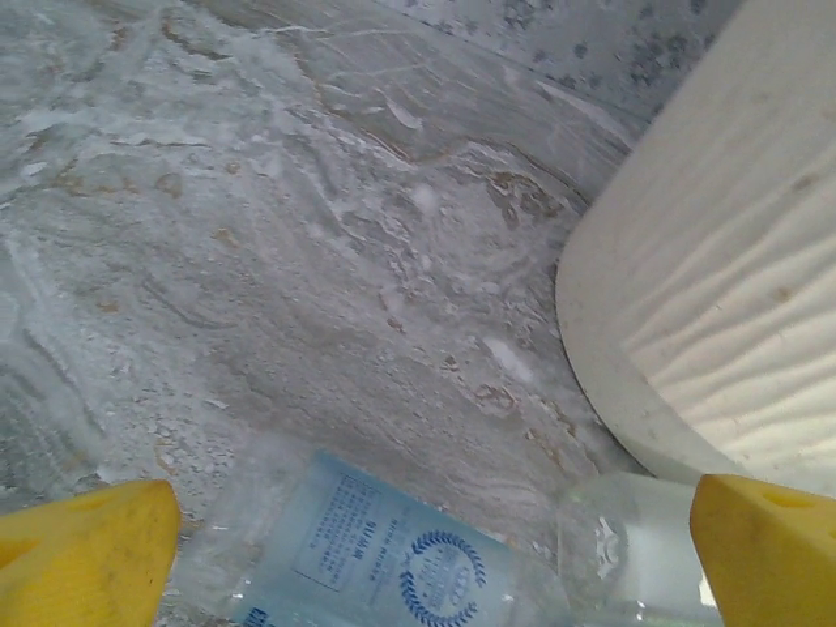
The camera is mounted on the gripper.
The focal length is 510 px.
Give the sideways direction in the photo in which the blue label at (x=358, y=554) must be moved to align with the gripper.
Right.
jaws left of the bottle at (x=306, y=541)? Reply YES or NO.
NO.
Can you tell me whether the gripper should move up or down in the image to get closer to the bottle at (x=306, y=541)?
Down.
